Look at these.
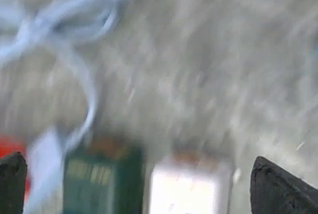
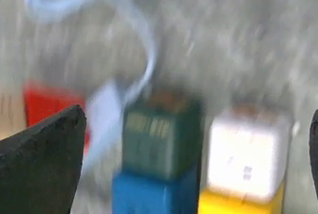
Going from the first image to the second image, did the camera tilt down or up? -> down
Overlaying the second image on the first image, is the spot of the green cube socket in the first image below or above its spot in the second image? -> below
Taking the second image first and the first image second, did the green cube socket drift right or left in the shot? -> left
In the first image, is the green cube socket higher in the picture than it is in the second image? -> no
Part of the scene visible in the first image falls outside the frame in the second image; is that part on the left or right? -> right
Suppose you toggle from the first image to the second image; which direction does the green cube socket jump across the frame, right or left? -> right
